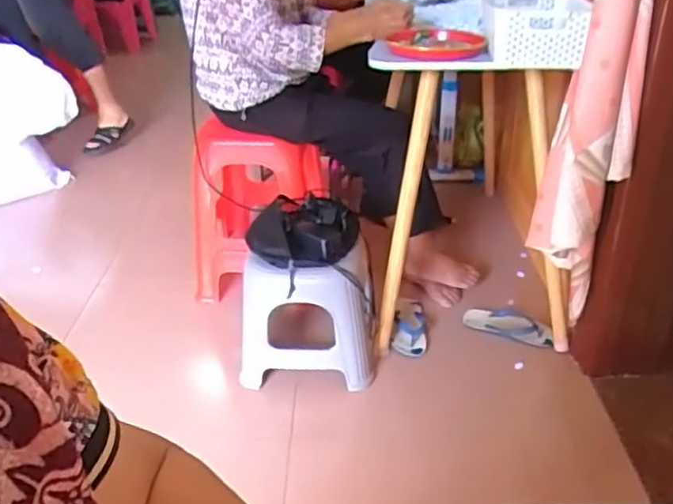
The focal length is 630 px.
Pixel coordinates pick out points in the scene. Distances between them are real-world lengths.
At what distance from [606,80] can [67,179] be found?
202.4cm

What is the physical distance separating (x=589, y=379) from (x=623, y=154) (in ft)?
1.999

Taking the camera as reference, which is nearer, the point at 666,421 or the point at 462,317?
the point at 666,421

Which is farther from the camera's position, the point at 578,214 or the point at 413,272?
the point at 413,272

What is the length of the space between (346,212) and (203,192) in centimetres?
42.6

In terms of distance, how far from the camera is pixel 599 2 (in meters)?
1.038

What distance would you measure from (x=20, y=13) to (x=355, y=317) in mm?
1941

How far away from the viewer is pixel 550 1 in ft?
4.452

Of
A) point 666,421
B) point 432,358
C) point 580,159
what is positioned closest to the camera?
point 580,159

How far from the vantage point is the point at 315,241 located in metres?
1.401

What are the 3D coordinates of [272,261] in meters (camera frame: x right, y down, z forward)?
(-0.136, 0.019, 1.371)

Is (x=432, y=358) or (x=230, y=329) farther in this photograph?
(x=230, y=329)

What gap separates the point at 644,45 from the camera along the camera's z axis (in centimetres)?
109.0

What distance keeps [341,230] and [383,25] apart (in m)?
0.492

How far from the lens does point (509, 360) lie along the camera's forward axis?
5.172ft

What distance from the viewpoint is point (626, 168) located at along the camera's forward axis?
117.3 centimetres

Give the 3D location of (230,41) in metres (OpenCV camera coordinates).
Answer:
(-0.244, -0.489, 1.476)

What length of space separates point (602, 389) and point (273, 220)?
0.881 meters

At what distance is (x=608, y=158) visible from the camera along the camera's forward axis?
1180 mm

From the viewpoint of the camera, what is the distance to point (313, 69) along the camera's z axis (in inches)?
56.52

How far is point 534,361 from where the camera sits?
1.566m

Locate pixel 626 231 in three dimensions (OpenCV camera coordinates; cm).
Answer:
(61.7, -4.3, 129.7)

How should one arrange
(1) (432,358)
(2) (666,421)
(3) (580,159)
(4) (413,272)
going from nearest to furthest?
1. (3) (580,159)
2. (2) (666,421)
3. (1) (432,358)
4. (4) (413,272)
